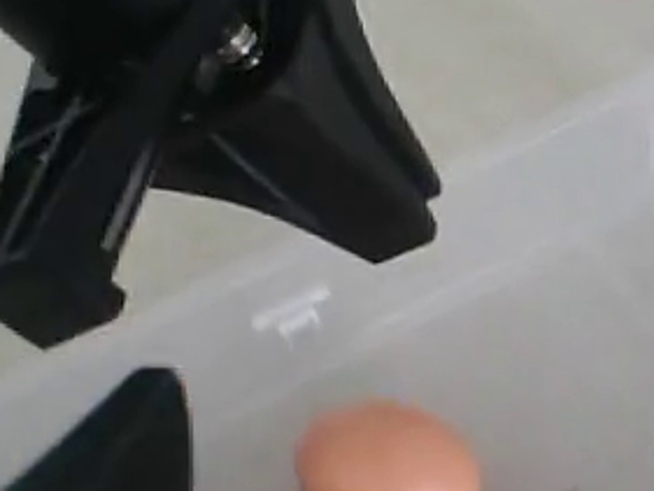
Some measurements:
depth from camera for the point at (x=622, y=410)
Around 15.9 in.

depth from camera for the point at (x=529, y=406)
Around 16.2 in.

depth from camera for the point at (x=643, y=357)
Around 16.4 in.

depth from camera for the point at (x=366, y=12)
Around 22.6 in.

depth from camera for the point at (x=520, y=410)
Around 16.2 in.

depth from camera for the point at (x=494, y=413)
Around 16.2 in.

